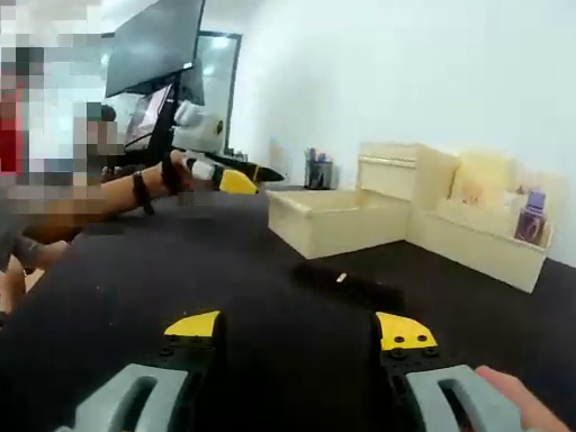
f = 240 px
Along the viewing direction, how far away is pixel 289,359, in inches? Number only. 4.6
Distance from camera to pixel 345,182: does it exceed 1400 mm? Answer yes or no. No
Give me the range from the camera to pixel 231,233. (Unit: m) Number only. 0.325
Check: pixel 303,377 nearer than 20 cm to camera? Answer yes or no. Yes
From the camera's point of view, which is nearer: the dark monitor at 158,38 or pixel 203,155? pixel 203,155
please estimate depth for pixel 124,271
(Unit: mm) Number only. 186
